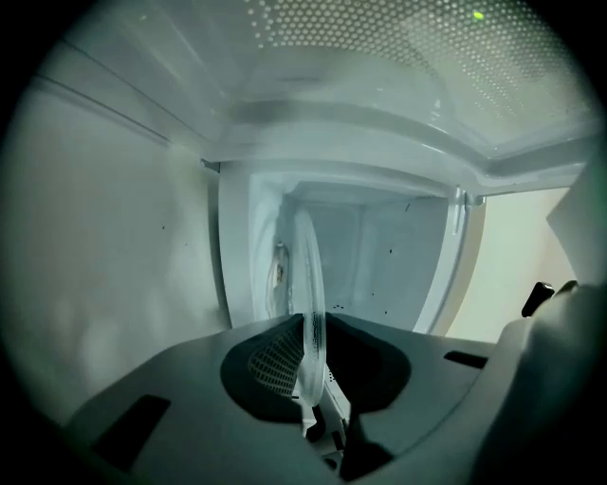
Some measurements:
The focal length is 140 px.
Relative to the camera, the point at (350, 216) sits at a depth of 28.1 cm.
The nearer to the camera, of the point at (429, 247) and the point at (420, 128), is the point at (420, 128).
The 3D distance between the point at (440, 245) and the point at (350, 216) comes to 18.7 cm.
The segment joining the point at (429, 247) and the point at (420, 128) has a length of 11.9 cm.
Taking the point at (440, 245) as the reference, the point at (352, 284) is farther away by 21.0 cm.
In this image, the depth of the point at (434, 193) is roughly 9.8 cm.
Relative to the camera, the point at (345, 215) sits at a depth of 28.0 cm.
